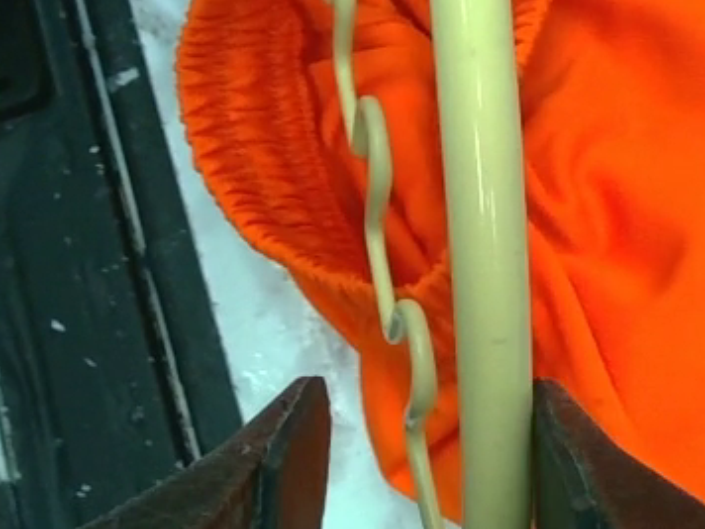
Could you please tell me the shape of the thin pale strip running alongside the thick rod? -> It is a long, thin strip with wavy, curled bends along it.
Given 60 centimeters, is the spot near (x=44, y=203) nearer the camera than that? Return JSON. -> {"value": true}
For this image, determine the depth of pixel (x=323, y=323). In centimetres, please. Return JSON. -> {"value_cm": 30.7}
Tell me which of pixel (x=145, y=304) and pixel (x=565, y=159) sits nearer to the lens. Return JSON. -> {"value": "pixel (x=565, y=159)"}
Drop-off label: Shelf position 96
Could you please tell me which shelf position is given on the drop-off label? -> Shelf position 96
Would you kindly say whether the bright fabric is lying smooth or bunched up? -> Bunched up and wrinkled
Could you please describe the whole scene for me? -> A pale greenish-yellow rod with a thin wavy strip beside it extends over a bright orange piece of fabric with a gathered band. The fabric rests on a whitish surface, with a dark, scuffed object along the left side. Two dark gripper fingers reach in from the bottom edge.
